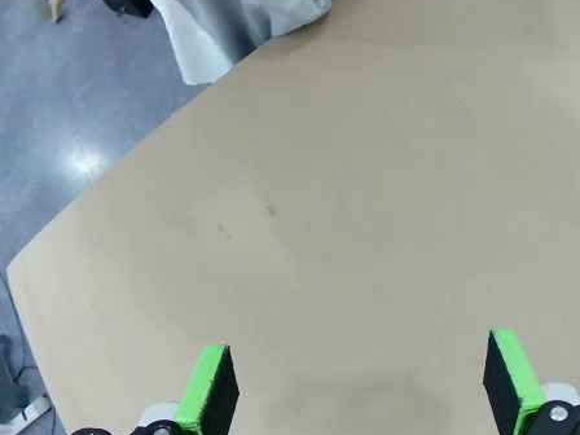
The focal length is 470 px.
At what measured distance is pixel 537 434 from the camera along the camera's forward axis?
0.079 meters

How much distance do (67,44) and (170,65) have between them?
69.4 cm

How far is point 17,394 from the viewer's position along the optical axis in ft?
4.959

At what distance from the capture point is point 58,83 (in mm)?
1916

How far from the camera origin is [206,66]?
592mm

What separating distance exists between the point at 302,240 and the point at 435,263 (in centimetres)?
13.4

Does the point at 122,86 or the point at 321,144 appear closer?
the point at 321,144

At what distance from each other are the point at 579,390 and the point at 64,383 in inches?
22.41

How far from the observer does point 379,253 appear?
1.454ft

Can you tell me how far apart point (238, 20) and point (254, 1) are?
4.1cm

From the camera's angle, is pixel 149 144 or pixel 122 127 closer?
pixel 149 144

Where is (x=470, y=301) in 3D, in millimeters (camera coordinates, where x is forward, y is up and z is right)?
(405, -78, 165)

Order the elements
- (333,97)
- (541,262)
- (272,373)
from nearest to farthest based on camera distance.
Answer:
(541,262), (272,373), (333,97)

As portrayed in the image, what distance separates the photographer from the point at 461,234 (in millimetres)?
423

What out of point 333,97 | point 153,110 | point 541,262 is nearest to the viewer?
point 541,262

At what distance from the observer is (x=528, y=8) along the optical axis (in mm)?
457

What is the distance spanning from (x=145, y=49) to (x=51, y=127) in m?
0.546

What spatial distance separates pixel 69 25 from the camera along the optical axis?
6.637ft

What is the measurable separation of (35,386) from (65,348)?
1.327 metres

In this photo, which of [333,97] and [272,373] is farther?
[333,97]

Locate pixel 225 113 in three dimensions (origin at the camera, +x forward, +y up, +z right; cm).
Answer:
(53.9, 12.2, -7.6)

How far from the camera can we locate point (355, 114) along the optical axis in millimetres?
488

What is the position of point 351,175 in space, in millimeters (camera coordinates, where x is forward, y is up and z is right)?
(472, 43, 62)
